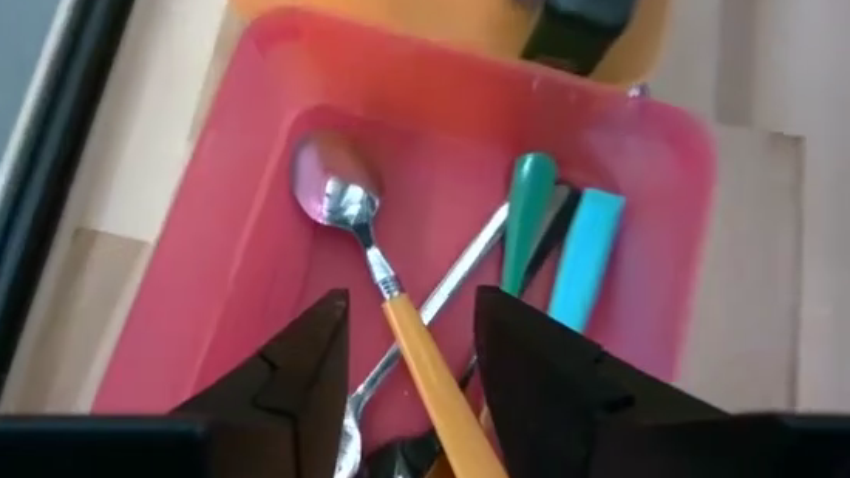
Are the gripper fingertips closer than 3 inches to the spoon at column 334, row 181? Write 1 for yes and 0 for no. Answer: 0
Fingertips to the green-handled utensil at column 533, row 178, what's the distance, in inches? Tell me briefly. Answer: roughly 6.0 inches
